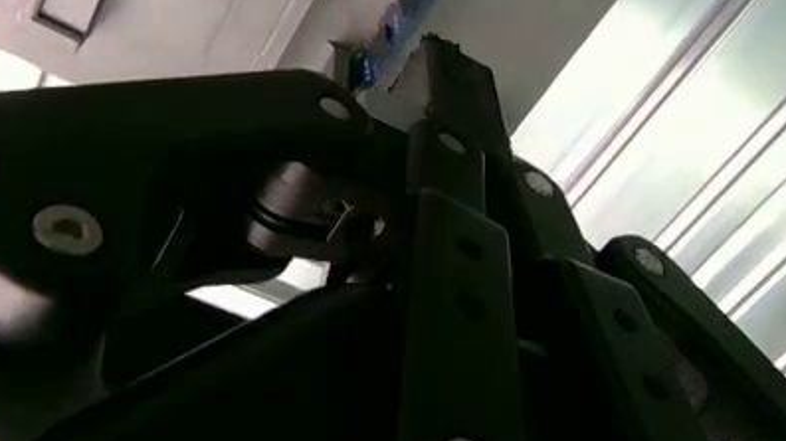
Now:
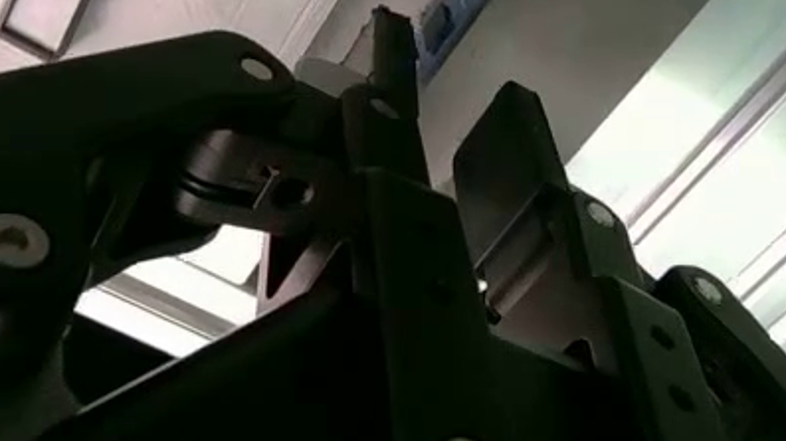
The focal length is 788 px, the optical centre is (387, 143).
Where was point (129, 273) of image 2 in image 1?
hidden
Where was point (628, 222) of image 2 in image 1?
[588, 159]
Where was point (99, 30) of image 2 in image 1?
[121, 11]
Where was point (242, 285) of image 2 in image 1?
hidden
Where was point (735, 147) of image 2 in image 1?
[677, 89]
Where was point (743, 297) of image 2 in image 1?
[693, 221]
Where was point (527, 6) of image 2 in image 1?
out of view
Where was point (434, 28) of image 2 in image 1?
out of view
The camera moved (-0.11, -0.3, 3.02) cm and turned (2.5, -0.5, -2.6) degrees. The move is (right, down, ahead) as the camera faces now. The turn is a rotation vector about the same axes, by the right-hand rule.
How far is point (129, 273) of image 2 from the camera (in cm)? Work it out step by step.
Match in image 1: hidden, so can't triangulate
Depth ≈ 22.9 cm
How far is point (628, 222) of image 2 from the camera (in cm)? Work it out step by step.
Match in image 1: (588, 159)
Lens distortion: small
Without the rotation = (588, 159) rotated by (-2.5, 0.5, 2.6) degrees = (594, 203)
Disparity in x = 594 − 628 = -34 px
Pixels from centre = 594 − 387 = 207 px
Depth = (focal length × move right − pixels from centre × move ahead) ÷ disparity = (788 × (-0.11) − 207 × 3.02) ÷ (-34) = (-86.68 − 625.14) ÷ (-34) = -711.82 ÷ (-34) = 20.9 cm
